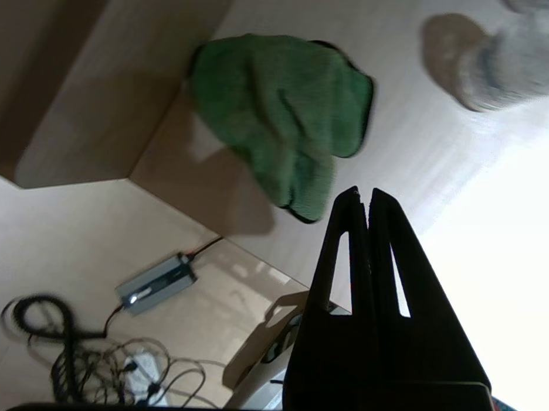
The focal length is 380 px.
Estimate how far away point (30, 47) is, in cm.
20.1
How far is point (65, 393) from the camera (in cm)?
120.2
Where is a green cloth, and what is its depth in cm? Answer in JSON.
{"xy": [281, 91], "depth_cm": 27.7}
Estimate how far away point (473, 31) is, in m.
0.37
